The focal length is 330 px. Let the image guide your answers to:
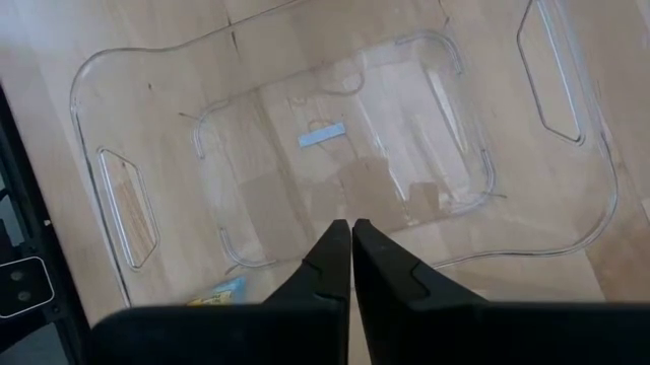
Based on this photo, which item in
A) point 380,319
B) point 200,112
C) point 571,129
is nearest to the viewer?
point 380,319

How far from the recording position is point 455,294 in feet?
0.201

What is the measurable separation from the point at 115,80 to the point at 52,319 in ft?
0.754

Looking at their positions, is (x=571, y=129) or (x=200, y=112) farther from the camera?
(x=200, y=112)

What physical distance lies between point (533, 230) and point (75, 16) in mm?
440

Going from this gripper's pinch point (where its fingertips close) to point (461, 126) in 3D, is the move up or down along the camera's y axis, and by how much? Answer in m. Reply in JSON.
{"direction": "up", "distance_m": 0.064}

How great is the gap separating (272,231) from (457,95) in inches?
7.33

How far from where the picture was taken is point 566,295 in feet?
0.812

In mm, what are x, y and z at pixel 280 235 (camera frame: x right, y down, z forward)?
(-38, 44, 279)

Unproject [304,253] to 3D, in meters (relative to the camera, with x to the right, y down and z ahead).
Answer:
(-0.018, 0.059, 0.276)

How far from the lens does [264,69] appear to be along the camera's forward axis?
277mm

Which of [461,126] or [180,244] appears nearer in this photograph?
[461,126]

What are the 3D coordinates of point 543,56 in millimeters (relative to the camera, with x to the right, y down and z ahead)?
(166, -97, 246)

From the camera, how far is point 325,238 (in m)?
0.086

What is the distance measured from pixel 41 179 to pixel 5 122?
67 millimetres

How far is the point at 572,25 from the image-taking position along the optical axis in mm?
243

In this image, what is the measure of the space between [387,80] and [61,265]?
34.6 centimetres

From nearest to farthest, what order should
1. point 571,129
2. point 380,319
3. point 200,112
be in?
1. point 380,319
2. point 571,129
3. point 200,112

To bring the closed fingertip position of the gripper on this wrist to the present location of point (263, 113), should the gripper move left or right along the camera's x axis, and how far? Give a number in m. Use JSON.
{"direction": "left", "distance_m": 0.063}

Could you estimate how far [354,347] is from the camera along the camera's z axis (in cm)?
27.2

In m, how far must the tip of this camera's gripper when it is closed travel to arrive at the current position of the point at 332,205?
0.163

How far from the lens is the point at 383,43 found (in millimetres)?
263

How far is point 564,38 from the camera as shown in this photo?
0.244 meters

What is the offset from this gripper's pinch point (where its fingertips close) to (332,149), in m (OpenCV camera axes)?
(-0.004, -0.047, 0.161)

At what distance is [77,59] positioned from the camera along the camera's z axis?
30.3 centimetres

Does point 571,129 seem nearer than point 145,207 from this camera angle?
Yes
